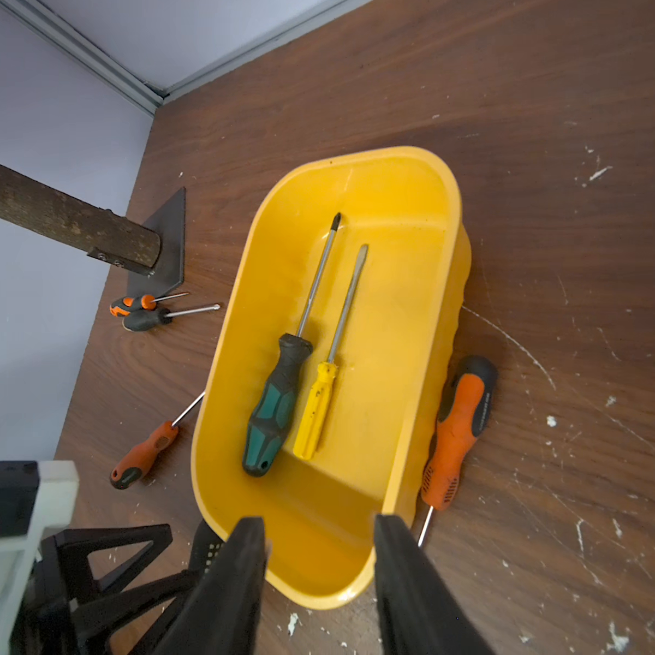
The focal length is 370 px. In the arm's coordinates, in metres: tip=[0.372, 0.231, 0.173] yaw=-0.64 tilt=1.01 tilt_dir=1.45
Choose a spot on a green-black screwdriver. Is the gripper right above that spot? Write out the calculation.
Green-black screwdriver: pixel (276, 408)
Spot straight below the gripper: (476, 506)
Error right in the picture ≈ -0.130 m
Error up in the picture ≈ 0.060 m
Picture right, in the arm's axes = (cos(yaw), sin(yaw)) = (cos(-0.64), sin(-0.64)) = (0.802, -0.597)
Picture up, in the arm's axes = (-sin(yaw), cos(yaw)) = (0.597, 0.802)
Move = error right · picture right + error up · picture up = -0.130 · (0.802, -0.597) + 0.060 · (0.597, 0.802) = (-0.068, 0.126) m
New position = tip + move = (0.372, 0.231) + (-0.068, 0.126) = (0.304, 0.357) m
Length of the move = √((-0.068)² + 0.126²) = 0.143 m
Lined up (within 0.02 m)? 0.143 ≥ 0.02, so no
